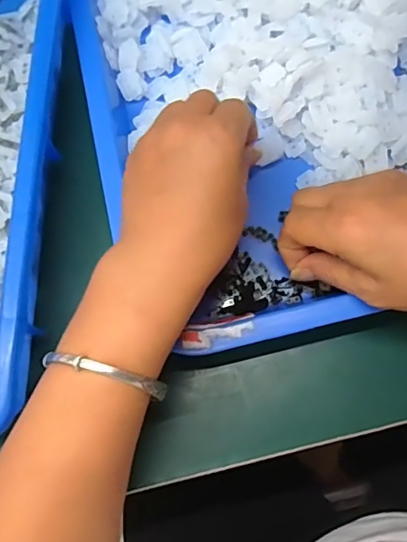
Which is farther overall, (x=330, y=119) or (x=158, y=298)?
(x=330, y=119)

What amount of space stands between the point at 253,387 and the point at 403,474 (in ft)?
1.56

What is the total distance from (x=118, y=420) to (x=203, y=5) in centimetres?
31.2

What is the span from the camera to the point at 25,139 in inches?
12.48

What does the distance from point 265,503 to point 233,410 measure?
0.30m

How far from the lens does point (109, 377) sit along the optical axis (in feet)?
0.84

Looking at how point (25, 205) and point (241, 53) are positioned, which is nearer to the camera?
point (25, 205)

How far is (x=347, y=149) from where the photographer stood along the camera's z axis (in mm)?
350

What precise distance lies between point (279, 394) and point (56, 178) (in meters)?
0.22

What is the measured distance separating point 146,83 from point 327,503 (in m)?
0.49

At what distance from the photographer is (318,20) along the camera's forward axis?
14.81 inches

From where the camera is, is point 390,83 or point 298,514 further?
point 298,514

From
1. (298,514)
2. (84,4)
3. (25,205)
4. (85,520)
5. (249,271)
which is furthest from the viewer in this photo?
(298,514)

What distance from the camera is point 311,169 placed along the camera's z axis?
0.36 meters

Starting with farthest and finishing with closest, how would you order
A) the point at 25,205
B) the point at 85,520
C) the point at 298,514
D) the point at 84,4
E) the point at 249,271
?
the point at 298,514, the point at 84,4, the point at 249,271, the point at 25,205, the point at 85,520

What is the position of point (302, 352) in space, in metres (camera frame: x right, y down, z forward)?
(0.064, 0.052, 0.332)

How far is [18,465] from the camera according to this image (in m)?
0.26

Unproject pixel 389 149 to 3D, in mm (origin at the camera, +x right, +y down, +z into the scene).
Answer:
(131, -86, 355)

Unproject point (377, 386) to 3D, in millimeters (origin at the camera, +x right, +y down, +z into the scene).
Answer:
(111, 73, 327)

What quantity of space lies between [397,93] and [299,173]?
0.09 m

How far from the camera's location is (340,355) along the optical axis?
331 millimetres

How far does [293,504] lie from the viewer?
57.7cm

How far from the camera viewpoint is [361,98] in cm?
35.5
